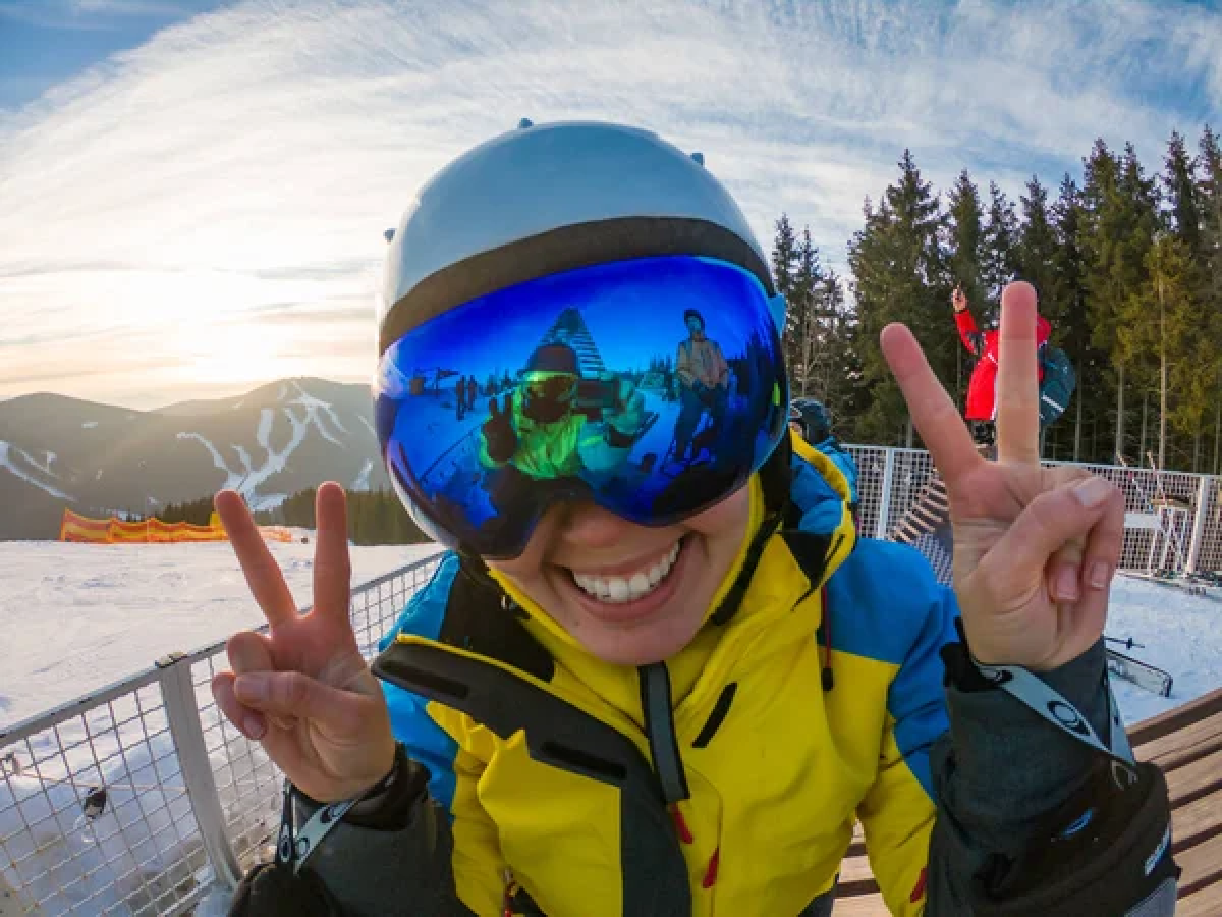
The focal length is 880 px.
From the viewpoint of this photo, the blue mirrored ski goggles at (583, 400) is 42.4 cm away.
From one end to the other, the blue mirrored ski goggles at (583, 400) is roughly 19.8 cm.
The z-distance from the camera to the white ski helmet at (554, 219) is 44.0 cm.
